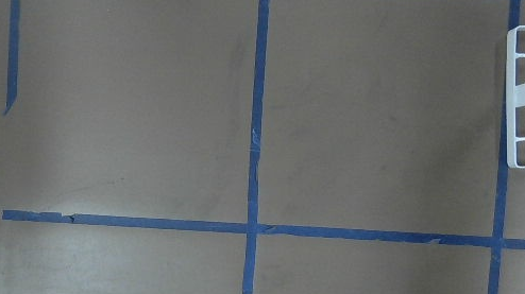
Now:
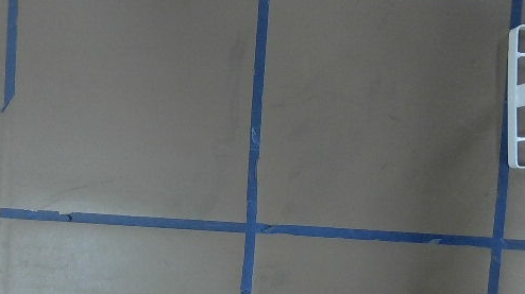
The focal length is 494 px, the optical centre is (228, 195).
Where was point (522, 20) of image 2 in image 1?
[520, 21]
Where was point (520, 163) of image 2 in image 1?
[519, 163]
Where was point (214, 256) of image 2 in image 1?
[215, 257]
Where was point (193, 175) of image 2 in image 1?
[195, 176]
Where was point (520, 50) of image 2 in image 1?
[518, 51]
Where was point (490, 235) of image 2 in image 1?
[490, 234]
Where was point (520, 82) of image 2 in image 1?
[518, 82]
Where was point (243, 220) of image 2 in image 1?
[244, 221]
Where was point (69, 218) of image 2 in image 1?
[71, 219]
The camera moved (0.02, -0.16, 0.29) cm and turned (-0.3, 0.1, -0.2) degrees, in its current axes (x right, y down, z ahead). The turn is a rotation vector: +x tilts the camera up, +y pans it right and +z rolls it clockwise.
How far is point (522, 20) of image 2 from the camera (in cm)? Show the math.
In image 1: (520, 21)
Lens distortion: small
With the camera's turn undone = (520, 21) rotated by (0.3, -0.1, 0.2) degrees = (520, 19)
Shift in x = 520 - 522 = -2 px, too small to triangulate
Estimated depth ≈ 46.4 cm
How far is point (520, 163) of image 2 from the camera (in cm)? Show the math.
In image 1: (519, 163)
Lens distortion: small
With the camera's turn undone = (519, 163) rotated by (0.3, -0.1, 0.2) degrees = (518, 161)
Shift in x = 518 - 520 = -2 px, too small to triangulate
Estimated depth ≈ 47.0 cm
